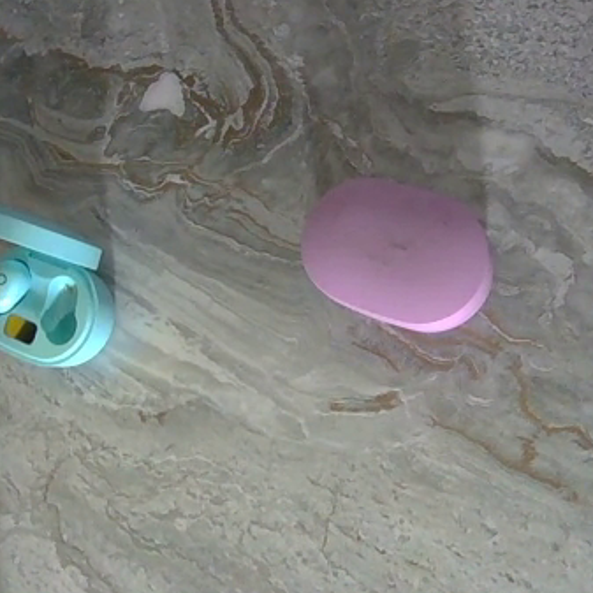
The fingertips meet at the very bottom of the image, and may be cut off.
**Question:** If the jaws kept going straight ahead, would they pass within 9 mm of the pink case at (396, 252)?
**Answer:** no

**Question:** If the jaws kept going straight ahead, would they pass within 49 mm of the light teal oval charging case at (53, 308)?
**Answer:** no

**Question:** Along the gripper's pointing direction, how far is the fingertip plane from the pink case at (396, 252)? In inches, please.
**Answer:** about 4.7 in

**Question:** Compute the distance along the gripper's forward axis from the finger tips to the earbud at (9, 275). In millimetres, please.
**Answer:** about 159 mm

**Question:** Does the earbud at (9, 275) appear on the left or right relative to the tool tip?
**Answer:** left

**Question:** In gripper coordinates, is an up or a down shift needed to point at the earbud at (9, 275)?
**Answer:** down

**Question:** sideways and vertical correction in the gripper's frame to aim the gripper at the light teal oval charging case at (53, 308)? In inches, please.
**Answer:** 3.9 in left, then 1.4 in down

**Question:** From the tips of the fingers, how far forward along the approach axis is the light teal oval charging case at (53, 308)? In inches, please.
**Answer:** about 6.3 in

